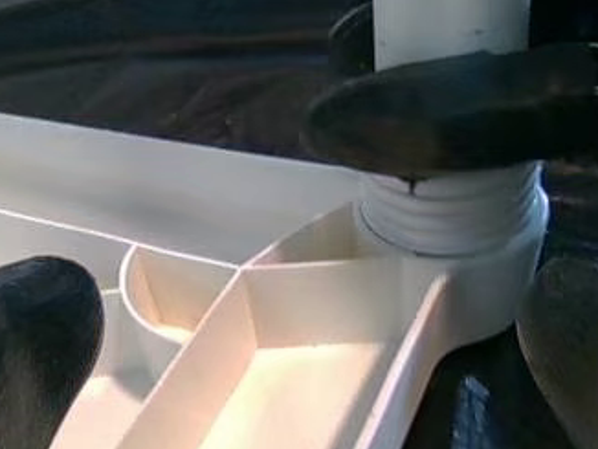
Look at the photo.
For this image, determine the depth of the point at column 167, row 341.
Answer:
0.185 metres
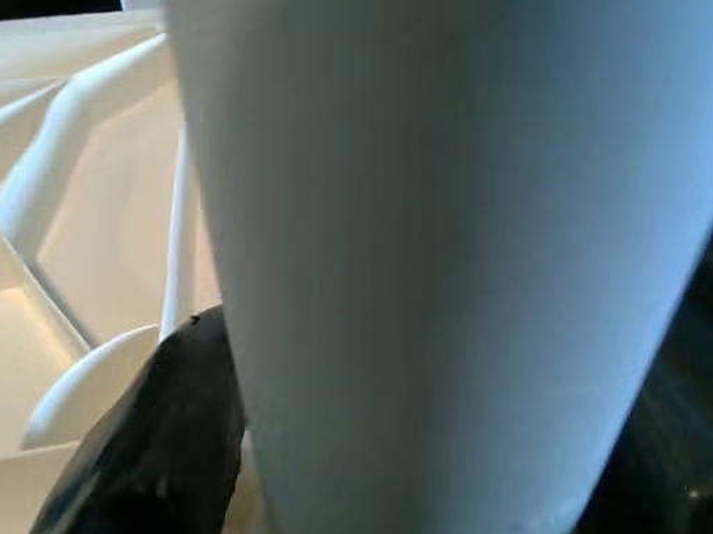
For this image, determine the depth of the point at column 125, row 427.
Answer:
0.060 metres
